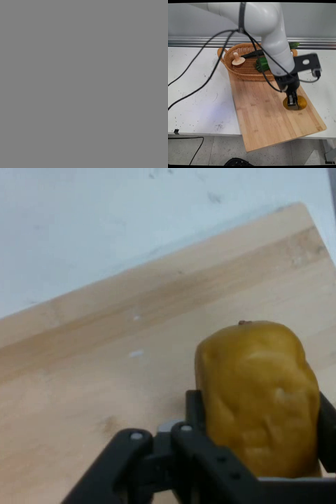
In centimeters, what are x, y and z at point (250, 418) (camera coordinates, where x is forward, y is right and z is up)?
(15.3, 3.0, -3.0)

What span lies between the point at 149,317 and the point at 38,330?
0.074 meters

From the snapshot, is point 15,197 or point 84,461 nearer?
point 84,461

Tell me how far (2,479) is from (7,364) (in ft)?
0.243

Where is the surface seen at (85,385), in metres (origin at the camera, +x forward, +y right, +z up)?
(0.285, -0.055, -0.033)

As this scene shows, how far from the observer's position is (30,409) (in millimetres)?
283

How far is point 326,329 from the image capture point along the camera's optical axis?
0.289 metres

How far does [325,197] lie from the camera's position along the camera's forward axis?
0.319 metres

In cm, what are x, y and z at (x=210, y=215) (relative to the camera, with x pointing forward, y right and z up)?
(31.7, 3.2, 9.1)

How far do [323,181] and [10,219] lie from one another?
23.5 centimetres

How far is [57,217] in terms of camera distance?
1.036ft

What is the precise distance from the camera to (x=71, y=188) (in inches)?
12.56

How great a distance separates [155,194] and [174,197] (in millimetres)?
14

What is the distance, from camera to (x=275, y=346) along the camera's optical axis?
0.159 metres

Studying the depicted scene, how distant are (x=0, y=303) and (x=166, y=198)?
0.143 metres

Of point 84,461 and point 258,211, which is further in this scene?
point 258,211

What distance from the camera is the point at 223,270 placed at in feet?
0.965

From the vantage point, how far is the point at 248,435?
15.2 centimetres

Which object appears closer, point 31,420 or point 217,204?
point 31,420

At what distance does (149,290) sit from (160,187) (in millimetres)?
86

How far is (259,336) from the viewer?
0.534ft
